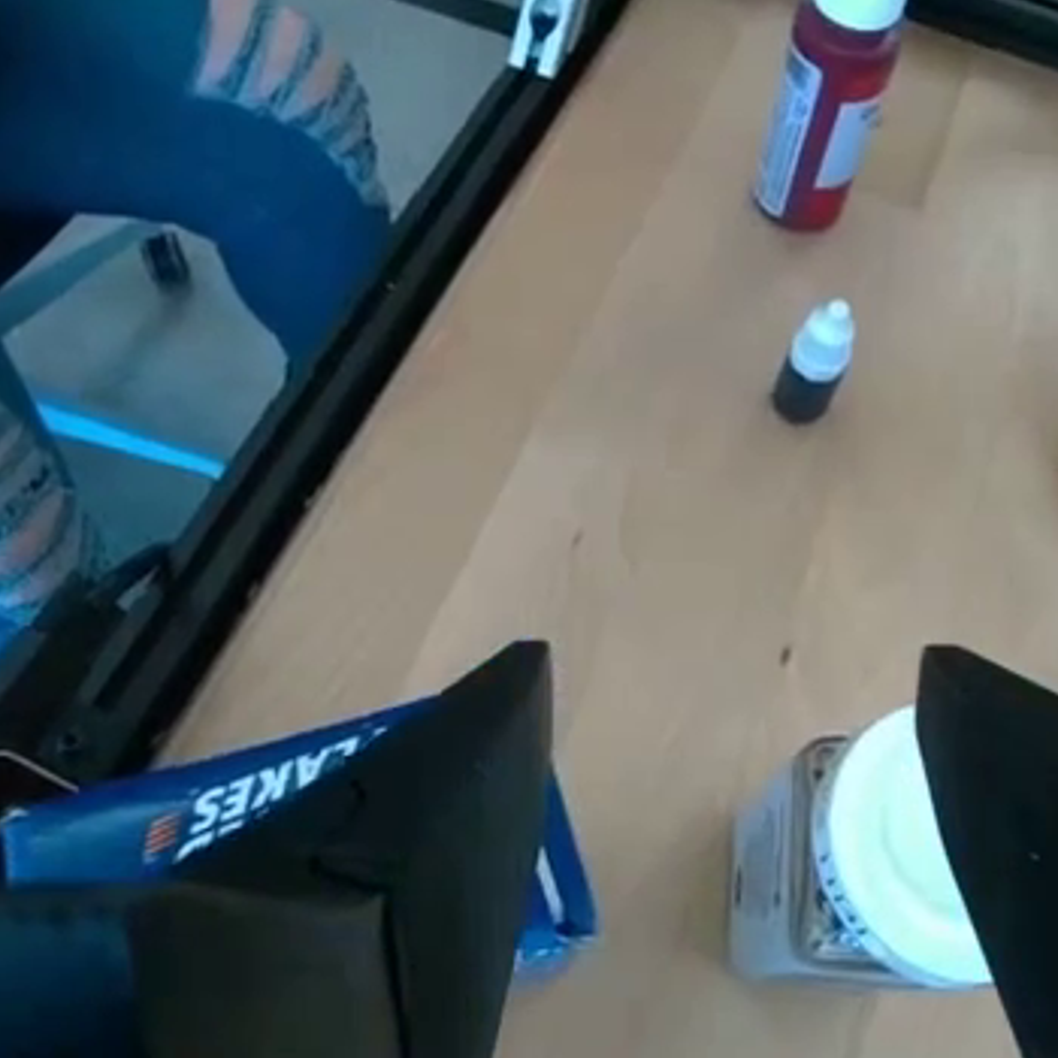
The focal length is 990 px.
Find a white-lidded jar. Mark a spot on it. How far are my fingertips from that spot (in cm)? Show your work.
Where the fingertips would meet: at (749, 688), depth ≈ 10.9 cm
White-lidded jar: at (856, 872), depth ≈ 15.6 cm
Forward = object depth − fingertip depth = 15.6 − 10.9 = 4.7 cm
Right of the fingertips ≈ 2.2 cm
Down from the fingertips ≈ 3.7 cm
Total distance = √(forward² + right² + down²) = √(4.7² + 2.2² + 3.7²) = 6.4 cm
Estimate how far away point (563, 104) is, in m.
0.384
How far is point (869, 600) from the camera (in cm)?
29.6
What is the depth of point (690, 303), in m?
0.341
